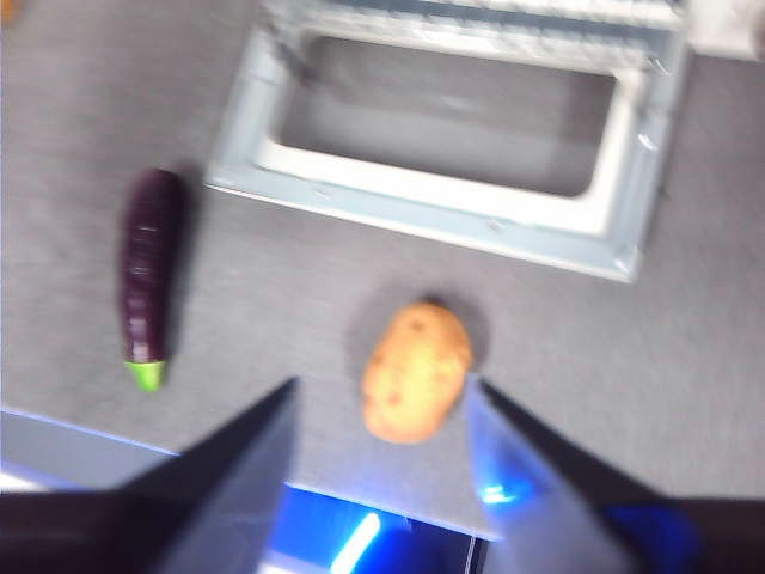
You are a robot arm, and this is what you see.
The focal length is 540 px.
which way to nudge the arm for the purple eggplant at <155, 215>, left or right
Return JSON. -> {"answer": "left"}
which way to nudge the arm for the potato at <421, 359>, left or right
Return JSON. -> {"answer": "right"}
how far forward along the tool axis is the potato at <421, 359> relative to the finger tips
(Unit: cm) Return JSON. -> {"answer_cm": 19.0}
